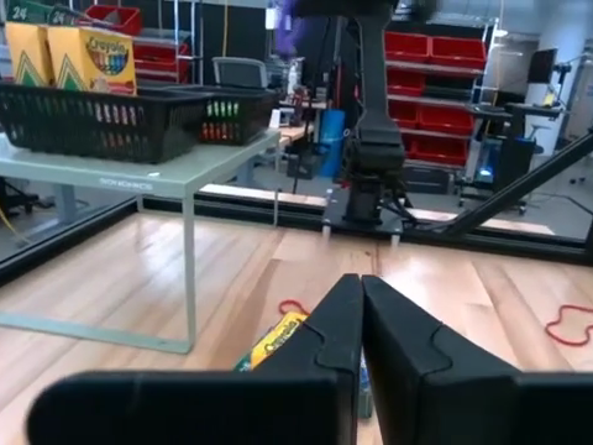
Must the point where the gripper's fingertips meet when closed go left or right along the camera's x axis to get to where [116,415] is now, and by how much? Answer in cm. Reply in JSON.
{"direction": "left", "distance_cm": 3.4}

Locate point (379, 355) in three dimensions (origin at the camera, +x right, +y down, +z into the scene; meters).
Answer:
(0.017, 0.027, 0.081)

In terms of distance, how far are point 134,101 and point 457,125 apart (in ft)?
12.270

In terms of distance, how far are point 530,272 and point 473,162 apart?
3361 mm

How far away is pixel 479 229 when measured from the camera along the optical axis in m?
0.628

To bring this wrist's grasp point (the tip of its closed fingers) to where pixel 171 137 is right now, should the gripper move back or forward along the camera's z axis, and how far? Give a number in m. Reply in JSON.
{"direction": "forward", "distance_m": 0.236}

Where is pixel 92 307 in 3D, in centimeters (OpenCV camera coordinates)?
(-20.2, 8.4, 41.0)

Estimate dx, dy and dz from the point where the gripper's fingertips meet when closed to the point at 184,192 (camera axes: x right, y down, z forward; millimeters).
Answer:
(-99, -42, 190)

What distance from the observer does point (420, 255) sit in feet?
1.884

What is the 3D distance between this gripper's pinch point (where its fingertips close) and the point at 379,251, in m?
0.483

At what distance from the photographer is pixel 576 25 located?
12.573ft

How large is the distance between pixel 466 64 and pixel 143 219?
374.3 centimetres

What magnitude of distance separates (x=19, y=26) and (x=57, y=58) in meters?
0.034

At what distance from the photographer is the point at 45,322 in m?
0.379

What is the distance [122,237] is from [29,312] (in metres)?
0.185

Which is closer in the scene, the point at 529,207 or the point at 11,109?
the point at 11,109

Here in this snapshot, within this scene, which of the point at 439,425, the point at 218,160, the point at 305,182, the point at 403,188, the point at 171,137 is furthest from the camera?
the point at 305,182

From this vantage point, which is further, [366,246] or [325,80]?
[325,80]

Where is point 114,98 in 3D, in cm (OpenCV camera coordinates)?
(-13.7, -9.4, 31.3)

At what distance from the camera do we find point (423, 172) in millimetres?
3497

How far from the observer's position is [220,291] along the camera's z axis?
1.478ft

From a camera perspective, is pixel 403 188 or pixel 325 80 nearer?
pixel 403 188

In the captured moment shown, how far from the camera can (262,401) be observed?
3.5cm

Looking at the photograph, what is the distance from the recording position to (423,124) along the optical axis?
3642 mm

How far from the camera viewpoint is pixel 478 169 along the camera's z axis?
11.725ft

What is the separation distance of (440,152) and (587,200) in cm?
139.9

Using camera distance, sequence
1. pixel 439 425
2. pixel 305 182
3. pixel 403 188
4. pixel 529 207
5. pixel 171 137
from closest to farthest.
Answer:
pixel 439 425
pixel 171 137
pixel 403 188
pixel 305 182
pixel 529 207
